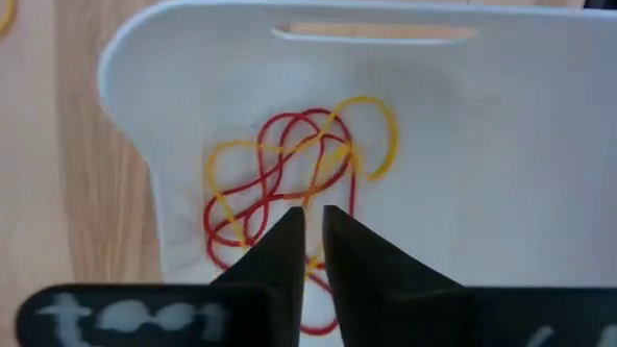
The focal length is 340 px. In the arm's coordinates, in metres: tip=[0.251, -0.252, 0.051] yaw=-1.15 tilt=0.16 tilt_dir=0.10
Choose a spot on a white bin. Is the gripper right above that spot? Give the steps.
White bin: at (493, 201)
Spot straight below the gripper: (301, 181)
Gap right in the picture ≈ 0.094 m
Gap up in the picture ≈ -0.012 m
Picture right, in the arm's axes = (cos(yaw), sin(yaw)) = (cos(-1.15), sin(-1.15)) = (0.408, -0.913)
Picture up, in the arm's axes = (-sin(yaw), cos(yaw)) = (0.913, 0.408)
Move = gap right × picture right + gap up × picture up = 0.094 × (0.408, -0.913) + (-0.012) × (0.913, 0.408) = (0.027, -0.091) m
Goal = tip + move = (0.251, -0.252) + (0.027, -0.091) = (0.278, -0.343) m
Distance to move = √(0.027² + (-0.091)²) = 0.095 m
Lined up (within 0.02 m)? 0.095 ≥ 0.02, so no
